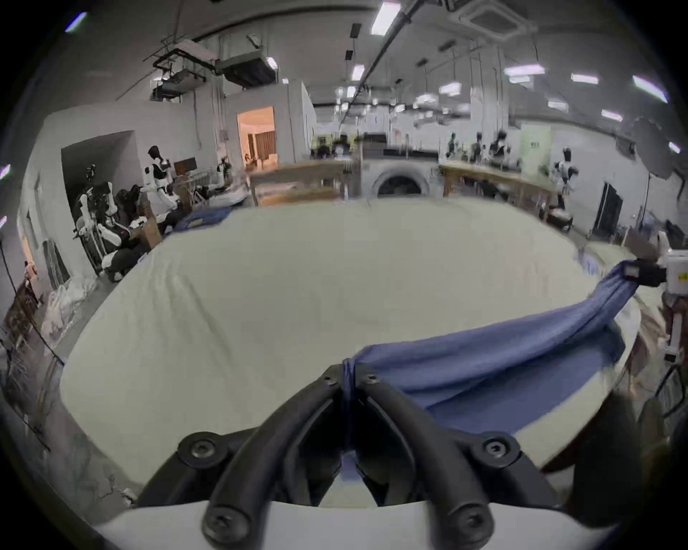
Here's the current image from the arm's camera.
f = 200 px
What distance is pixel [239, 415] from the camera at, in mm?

Approx. 192 mm.

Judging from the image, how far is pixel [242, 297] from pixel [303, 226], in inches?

Approx. 14.8 in.

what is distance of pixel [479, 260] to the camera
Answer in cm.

Approx. 46.1 cm.

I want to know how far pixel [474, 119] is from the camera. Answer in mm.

Approx. 4225 mm.

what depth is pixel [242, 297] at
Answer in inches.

Approx. 14.9 in.

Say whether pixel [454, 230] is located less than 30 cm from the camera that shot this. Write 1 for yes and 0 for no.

0

